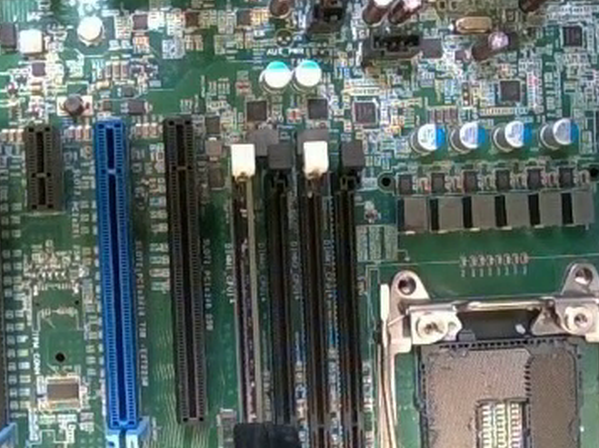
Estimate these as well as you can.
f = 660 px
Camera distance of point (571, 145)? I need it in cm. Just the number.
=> 21.9
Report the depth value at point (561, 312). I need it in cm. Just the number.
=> 21.3
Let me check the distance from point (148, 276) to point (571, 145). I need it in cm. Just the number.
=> 13.8
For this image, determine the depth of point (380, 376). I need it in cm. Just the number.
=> 20.5
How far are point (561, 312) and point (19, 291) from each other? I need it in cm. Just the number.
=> 16.7
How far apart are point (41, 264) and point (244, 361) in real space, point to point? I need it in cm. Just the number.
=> 6.9
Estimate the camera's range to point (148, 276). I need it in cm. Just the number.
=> 19.8
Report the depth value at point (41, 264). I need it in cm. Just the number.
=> 19.4
